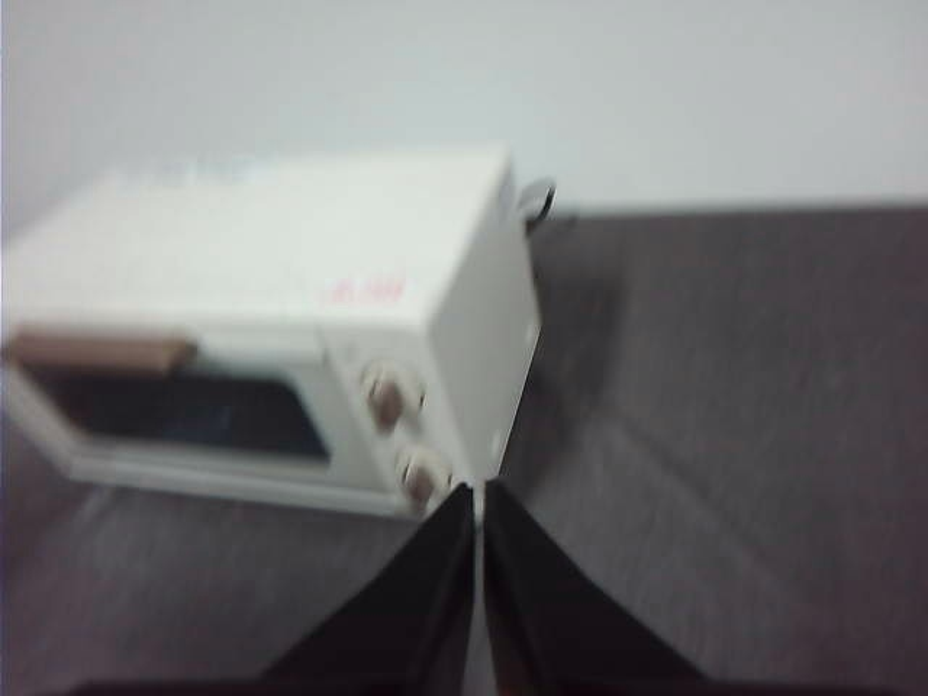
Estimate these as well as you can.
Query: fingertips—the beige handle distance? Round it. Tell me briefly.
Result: 37 centimeters.
